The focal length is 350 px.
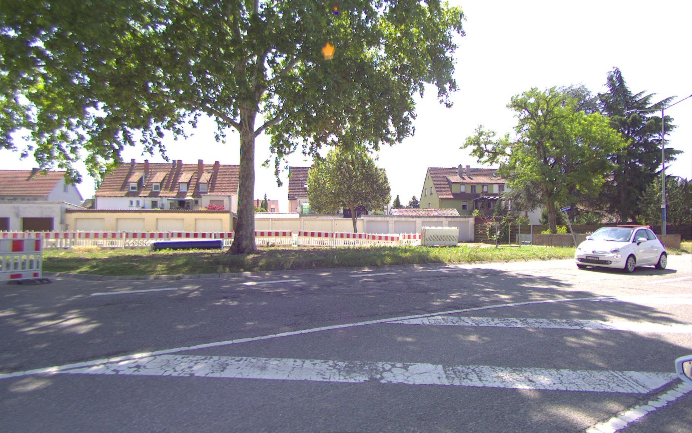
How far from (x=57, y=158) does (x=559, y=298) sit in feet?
61.8

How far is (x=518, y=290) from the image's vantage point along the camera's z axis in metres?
7.82

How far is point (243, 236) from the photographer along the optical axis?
564 inches

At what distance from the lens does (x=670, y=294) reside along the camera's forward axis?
7.57 m

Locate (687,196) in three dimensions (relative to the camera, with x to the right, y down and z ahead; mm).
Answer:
(35547, -2297, 37176)

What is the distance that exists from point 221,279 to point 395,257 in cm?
618

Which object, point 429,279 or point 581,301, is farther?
point 429,279

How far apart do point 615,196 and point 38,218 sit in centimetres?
6048

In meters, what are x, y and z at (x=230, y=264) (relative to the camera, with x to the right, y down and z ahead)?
(-3.53, 1.29, 10.60)

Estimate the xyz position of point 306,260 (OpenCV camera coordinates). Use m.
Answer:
(-1.34, 1.26, 11.34)

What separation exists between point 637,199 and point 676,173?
4.23m

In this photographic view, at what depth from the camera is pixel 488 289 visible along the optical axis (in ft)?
25.6

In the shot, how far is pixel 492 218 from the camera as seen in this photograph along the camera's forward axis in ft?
129

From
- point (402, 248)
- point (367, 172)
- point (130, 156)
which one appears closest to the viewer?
point (402, 248)

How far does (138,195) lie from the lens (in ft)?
171

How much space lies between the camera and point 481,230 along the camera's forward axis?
36.3m

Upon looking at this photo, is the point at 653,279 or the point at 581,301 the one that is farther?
the point at 653,279

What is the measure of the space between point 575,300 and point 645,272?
21.0ft

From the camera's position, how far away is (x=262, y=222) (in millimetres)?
33817

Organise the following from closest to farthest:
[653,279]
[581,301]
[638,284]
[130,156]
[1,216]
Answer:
[581,301], [638,284], [653,279], [1,216], [130,156]

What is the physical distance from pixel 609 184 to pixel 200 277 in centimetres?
4484

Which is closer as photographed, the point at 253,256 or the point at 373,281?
the point at 373,281

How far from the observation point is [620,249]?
12044 mm
